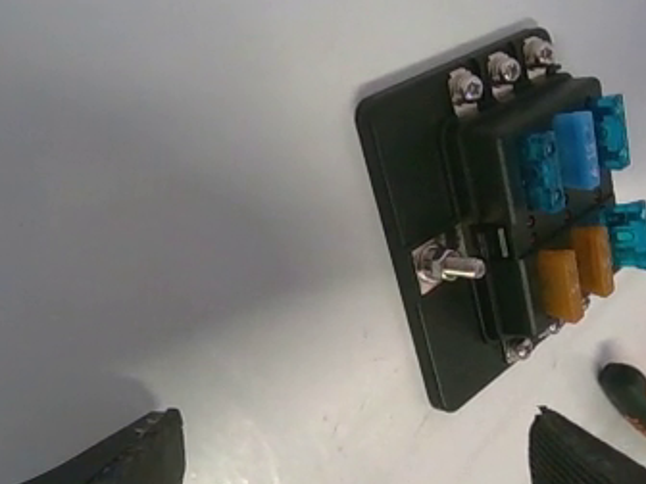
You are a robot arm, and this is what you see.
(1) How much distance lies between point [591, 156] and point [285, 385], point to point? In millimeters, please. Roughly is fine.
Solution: 93
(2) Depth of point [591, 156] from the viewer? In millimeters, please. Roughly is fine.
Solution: 185
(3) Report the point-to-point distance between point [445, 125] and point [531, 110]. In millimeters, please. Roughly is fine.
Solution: 21
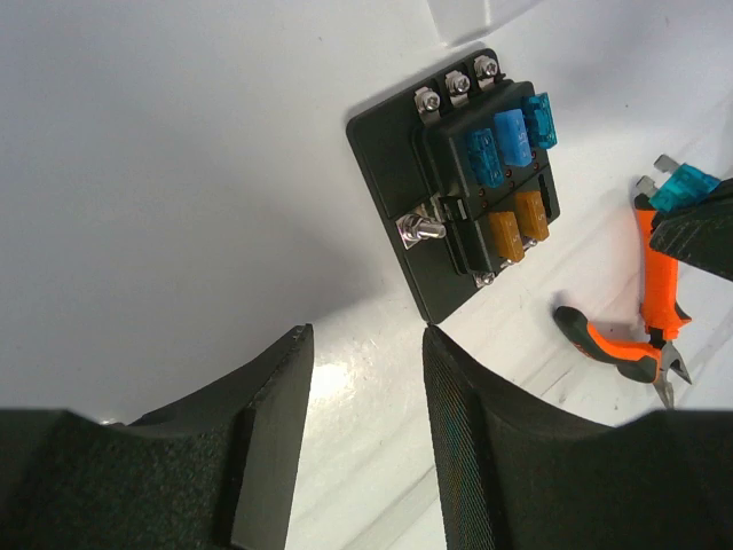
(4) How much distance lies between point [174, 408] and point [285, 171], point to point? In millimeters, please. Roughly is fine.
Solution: 81
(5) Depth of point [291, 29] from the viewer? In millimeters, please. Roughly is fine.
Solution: 131
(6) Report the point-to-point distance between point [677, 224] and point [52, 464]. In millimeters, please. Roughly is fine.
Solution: 172
